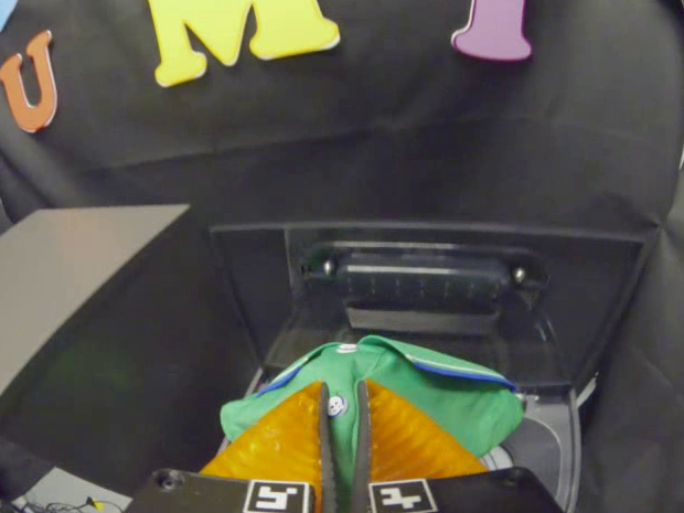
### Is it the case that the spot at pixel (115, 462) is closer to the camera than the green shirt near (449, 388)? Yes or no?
no

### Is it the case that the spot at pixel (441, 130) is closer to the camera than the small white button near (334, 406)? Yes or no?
no

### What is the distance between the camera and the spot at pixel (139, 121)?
60.7 centimeters

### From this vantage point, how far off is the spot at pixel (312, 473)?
8.1 centimeters

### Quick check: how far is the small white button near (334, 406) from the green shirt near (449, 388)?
5.5 centimeters

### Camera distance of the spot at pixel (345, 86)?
53.2 centimeters

